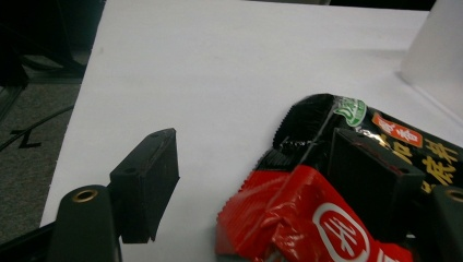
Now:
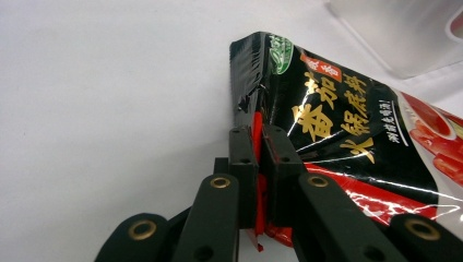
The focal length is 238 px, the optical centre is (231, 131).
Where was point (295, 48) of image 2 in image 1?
[368, 109]
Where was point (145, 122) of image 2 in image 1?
[223, 169]
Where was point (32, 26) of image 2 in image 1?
[145, 87]
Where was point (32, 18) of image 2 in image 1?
[146, 81]
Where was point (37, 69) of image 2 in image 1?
[144, 118]
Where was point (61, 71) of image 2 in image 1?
[160, 121]
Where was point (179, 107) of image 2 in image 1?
[253, 159]
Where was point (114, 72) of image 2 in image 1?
[200, 124]
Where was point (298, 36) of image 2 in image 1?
[369, 101]
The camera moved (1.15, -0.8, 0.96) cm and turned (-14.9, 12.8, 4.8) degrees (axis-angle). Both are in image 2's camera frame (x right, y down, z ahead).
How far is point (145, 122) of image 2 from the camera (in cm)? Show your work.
Match in image 1: (223, 169)
Lens distortion: small
Without the rotation = (223, 169) rotated by (14.9, -12.8, -4.8) degrees = (169, 110)
Disparity in x = 169 - 145 = 24 px
Pixels from centre = 169 - 231 = -62 px
Depth = (focal length × move right - pixels from centre × move ahead) / disparity = (238 × 1.15 - (-62) × 0.96) / 24 = (273.7 - (-59.52)) / 24 = 333.22 / 24 = 13.9 cm
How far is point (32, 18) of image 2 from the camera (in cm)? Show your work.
Match in image 1: (146, 81)
Lens distortion: small
Without the rotation = (146, 81) rotated by (14.9, -12.8, -4.8) degrees = (59, 11)
Disparity in x = 59 - 32 = 27 px
Pixels from centre = 59 - 231 = -172 px
Depth = (focal length × move right - pixels from centre × move ahead) / disparity = (238 × 1.15 - (-172) × 0.96) / 27 = (273.7 - (-165.12)) / 27 = 438.82 / 27 = 16.3 cm
